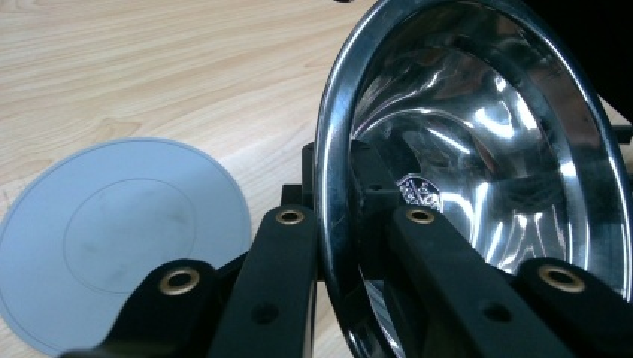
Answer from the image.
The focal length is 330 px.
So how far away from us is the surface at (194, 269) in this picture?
The surface at (194, 269) sits about 6.4 centimetres away.
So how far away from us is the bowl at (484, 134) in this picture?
The bowl at (484, 134) sits about 17.3 centimetres away.
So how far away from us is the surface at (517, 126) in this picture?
The surface at (517, 126) sits about 17.0 centimetres away.
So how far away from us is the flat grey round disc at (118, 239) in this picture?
The flat grey round disc at (118, 239) sits about 22.3 centimetres away.
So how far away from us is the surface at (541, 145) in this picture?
The surface at (541, 145) sits about 16.7 centimetres away.
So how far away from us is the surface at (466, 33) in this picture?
The surface at (466, 33) sits about 14.4 centimetres away.
